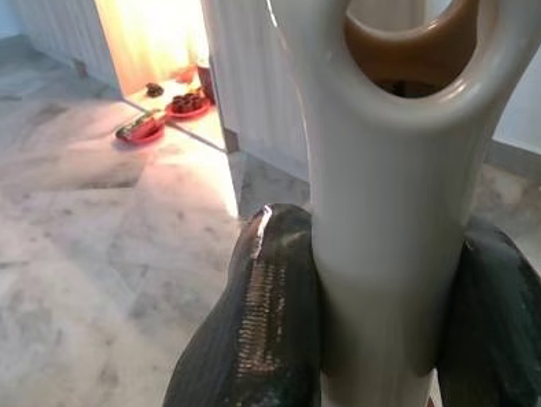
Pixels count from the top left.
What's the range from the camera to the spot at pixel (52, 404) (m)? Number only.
1.033
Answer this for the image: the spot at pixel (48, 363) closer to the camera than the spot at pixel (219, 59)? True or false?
True
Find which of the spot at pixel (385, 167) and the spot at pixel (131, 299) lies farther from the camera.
spot at pixel (131, 299)
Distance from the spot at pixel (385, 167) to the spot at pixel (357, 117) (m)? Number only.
0.006
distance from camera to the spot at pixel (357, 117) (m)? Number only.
0.061
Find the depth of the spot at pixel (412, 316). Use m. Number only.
0.076
